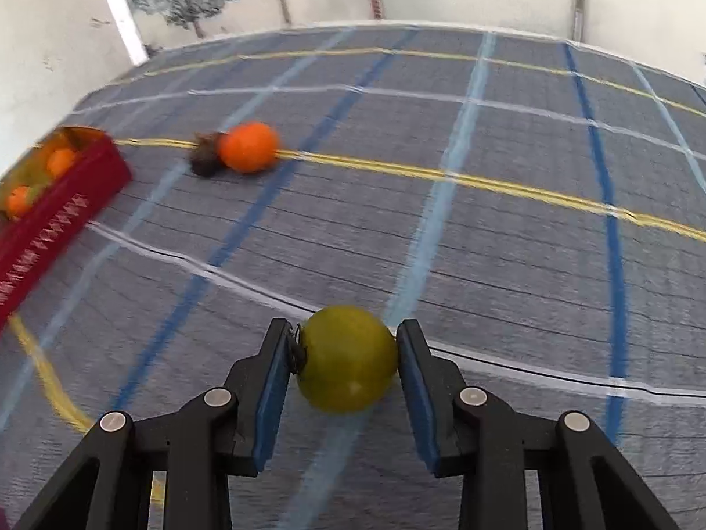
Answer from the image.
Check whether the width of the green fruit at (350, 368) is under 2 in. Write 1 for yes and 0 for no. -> 1
